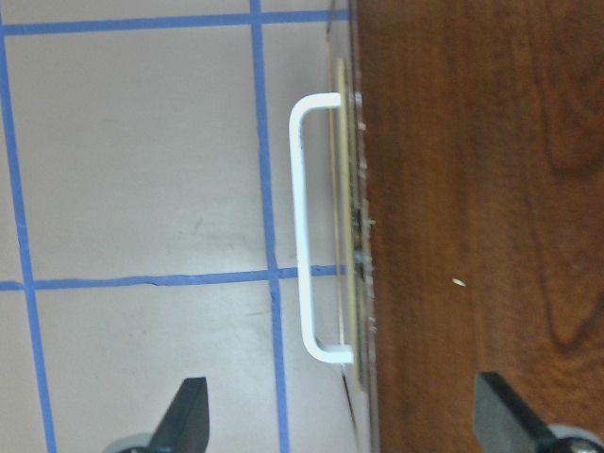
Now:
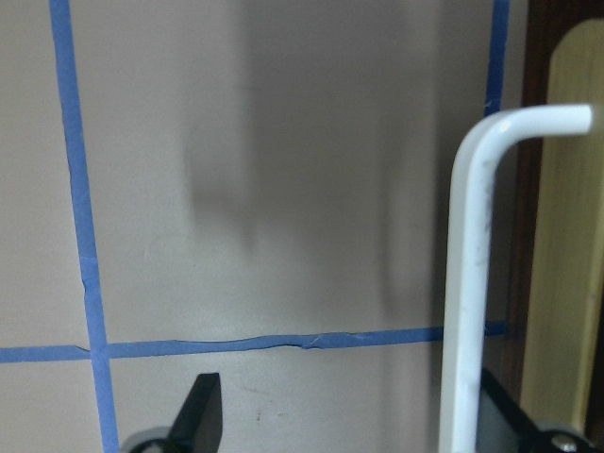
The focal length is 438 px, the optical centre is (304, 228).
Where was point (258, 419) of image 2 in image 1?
[130, 334]
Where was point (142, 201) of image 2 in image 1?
[51, 190]
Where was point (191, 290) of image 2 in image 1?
[82, 245]
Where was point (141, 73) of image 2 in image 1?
[49, 115]
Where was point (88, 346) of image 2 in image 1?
[22, 281]
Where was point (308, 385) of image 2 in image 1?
[161, 311]
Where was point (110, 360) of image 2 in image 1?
[36, 291]
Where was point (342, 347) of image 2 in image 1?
[181, 285]
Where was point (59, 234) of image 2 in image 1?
[5, 211]
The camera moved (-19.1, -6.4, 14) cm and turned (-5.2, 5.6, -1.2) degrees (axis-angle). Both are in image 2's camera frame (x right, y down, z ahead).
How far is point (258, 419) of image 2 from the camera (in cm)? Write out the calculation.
Match in image 1: (130, 334)
Lens distortion: small
Without the rotation = (130, 334) rotated by (5.2, -5.6, 1.2) degrees = (80, 292)
Disparity in x = 80 - 258 = -178 px
Pixels from centre = 80 - 304 = -224 px
Depth = (focal length × move right - pixels from centre × move ahead) / disparity = (438 × (-19.1) - (-224) × 14) / (-178) = (-8365.8 - (-3136)) / (-178) = -5229.8 / (-178) = 29.4 cm
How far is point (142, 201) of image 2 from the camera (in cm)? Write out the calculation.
Match in image 1: (51, 190)
Lens distortion: small
Without the rotation = (51, 190) rotated by (5.2, -5.6, 1.2) degrees = (-12, 139)
Disparity in x = -12 - 142 = -154 px
Pixels from centre = -12 - 304 = -316 px
Depth = (focal length × move right - pixels from centre × move ahead) / disparity = (438 × (-19.1) - (-316) × 14) / (-154) = (-8365.8 - (-4424)) / (-154) = -3941.8 / (-154) = 25.6 cm
